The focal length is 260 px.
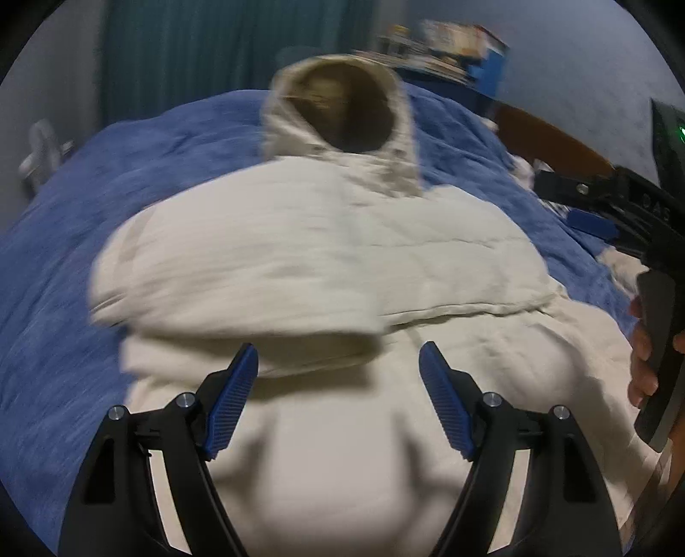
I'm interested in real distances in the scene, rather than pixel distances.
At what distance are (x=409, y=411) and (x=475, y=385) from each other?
0.09 m

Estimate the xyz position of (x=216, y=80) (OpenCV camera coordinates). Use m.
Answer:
(-0.955, -1.545, 1.426)

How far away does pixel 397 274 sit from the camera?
0.789 ft

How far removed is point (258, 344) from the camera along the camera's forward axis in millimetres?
137

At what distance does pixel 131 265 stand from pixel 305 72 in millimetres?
411

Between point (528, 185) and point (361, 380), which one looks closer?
point (361, 380)

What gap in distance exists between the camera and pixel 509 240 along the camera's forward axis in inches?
13.00

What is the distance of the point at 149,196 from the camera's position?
12.17 inches

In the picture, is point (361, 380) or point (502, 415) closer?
point (502, 415)

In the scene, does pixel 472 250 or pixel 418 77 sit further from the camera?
pixel 418 77

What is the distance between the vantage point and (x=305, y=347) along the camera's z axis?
14.2 cm

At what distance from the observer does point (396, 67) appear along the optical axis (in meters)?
1.06

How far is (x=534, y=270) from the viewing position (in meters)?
0.30

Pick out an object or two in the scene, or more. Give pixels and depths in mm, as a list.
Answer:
- hood [343,112]: 414 mm
- sleeve [240,274]: 139 mm
- cream hooded jacket [326,266]: 153 mm

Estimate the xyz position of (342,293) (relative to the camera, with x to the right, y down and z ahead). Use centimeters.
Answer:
(0.1, 0.7, 14.6)

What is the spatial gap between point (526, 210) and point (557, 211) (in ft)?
1.45

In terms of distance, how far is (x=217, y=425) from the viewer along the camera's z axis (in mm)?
64

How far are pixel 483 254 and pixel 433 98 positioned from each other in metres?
0.74
